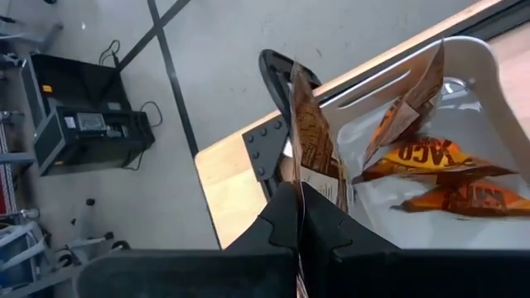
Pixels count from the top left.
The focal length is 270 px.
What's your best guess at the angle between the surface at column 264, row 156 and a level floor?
about 1°
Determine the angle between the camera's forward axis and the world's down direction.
about 33°
